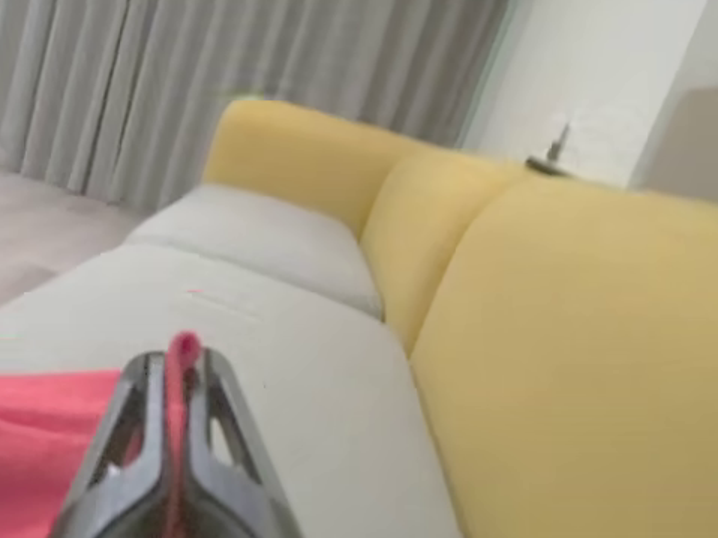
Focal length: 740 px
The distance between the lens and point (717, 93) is 142.2 centimetres.
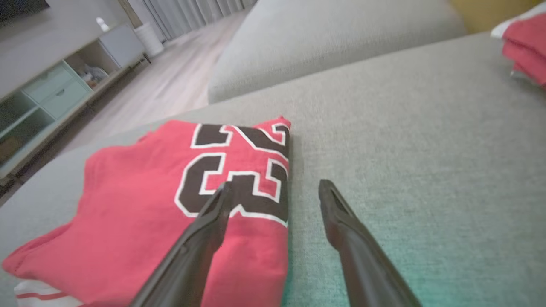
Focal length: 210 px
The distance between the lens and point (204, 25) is 310.3 centimetres.
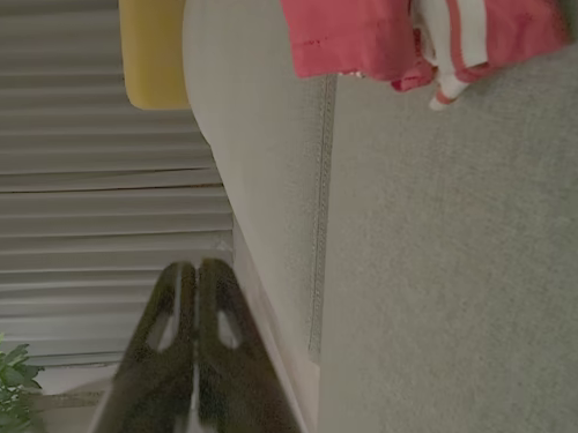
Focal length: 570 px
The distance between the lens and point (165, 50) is 267.5 centimetres.
